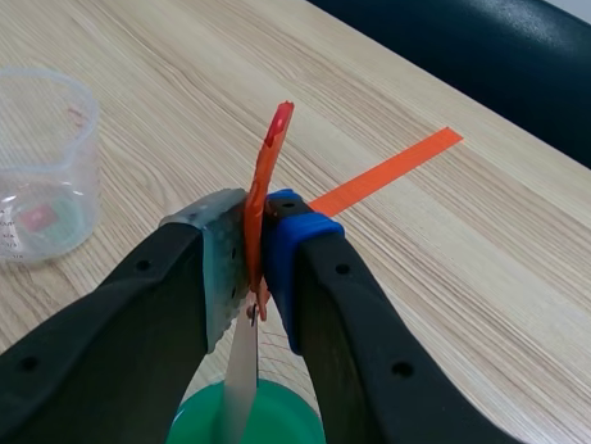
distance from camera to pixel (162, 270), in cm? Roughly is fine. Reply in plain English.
Seen from the camera, pixel (162, 270) lies at a depth of 9 centimetres.

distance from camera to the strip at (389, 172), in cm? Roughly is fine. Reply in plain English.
Seen from the camera, the strip at (389, 172) lies at a depth of 40 centimetres.

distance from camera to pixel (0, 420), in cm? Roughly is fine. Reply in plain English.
Seen from the camera, pixel (0, 420) lies at a depth of 6 centimetres.

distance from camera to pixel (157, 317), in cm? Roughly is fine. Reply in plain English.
Seen from the camera, pixel (157, 317) lies at a depth of 9 centimetres.

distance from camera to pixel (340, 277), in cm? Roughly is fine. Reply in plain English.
Seen from the camera, pixel (340, 277) lies at a depth of 9 centimetres.

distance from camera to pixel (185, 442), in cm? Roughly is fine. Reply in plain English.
Seen from the camera, pixel (185, 442) lies at a depth of 22 centimetres.

